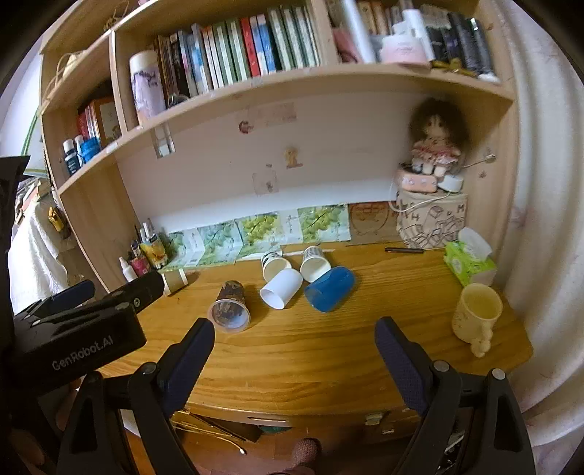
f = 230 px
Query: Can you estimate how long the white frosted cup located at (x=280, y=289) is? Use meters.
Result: 0.103
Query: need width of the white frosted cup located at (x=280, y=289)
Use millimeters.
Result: 60
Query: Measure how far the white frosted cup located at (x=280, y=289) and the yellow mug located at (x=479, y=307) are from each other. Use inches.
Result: 16.6
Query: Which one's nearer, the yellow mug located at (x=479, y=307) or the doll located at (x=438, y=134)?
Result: yellow mug
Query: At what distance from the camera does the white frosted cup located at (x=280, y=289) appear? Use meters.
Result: 0.483
